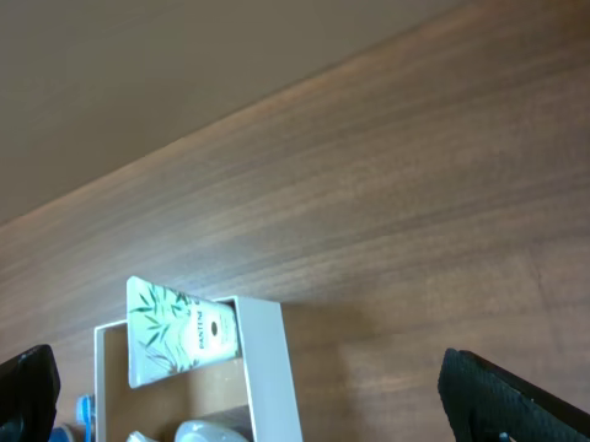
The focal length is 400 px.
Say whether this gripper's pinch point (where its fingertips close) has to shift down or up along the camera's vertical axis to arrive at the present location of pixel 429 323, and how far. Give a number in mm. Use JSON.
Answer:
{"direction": "down", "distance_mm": 65}

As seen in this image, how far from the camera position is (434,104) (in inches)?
17.88

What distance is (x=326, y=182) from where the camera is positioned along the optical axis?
0.480 meters

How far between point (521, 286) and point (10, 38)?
55.0 centimetres

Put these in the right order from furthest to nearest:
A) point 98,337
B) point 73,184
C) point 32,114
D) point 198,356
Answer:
1. point 73,184
2. point 32,114
3. point 98,337
4. point 198,356

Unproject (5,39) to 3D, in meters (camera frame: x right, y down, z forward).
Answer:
(-0.293, -0.184, 0.375)

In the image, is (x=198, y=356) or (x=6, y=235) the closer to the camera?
(x=198, y=356)

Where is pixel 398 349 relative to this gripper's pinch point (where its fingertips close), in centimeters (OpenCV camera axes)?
(11.0, 9.3, 31.0)

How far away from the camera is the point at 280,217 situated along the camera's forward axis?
0.489 m

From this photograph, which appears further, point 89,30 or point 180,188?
point 180,188

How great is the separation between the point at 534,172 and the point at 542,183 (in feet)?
0.043

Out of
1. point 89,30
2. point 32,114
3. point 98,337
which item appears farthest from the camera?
point 32,114

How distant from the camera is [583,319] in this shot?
36.0cm

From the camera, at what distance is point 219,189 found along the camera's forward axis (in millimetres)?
534

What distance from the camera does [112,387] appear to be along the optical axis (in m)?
0.416

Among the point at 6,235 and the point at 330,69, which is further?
the point at 6,235

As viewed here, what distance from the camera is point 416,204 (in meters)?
0.434

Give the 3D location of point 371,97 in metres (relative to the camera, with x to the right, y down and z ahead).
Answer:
(0.090, -0.147, 0.484)

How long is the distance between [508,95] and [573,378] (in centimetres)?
27.3

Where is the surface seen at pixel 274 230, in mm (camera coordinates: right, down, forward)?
(-26, 11, 489)

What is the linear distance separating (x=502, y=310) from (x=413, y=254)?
92 millimetres

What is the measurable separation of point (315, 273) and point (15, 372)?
0.391m

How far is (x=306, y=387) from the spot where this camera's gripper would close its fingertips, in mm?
363

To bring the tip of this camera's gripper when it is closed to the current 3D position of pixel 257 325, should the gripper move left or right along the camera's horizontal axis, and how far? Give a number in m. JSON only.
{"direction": "left", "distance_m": 0.029}

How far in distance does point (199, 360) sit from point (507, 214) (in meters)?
0.316

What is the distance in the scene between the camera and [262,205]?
0.503m

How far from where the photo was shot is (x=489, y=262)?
396 mm
